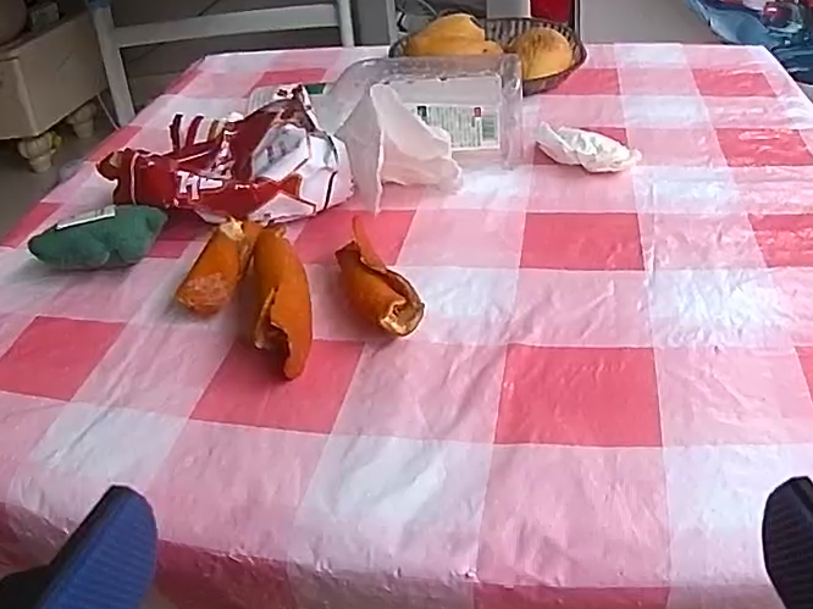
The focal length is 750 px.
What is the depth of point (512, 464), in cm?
23.1
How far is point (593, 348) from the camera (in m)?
0.28
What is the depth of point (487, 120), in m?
0.39
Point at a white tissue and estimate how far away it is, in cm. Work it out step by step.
Position in the image: (564, 144)
Edges: (536, 135), (635, 163)
Apparent span = sqrt((635 - 536)^2 + (163 - 135)^2) = 103 px
Real span: about 5.6 cm
Depth = focal length * real span / apparent span = 750 * 5.6 / 103 = 40.8 cm
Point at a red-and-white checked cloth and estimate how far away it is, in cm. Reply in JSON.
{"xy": [503, 513], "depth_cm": 21.3}
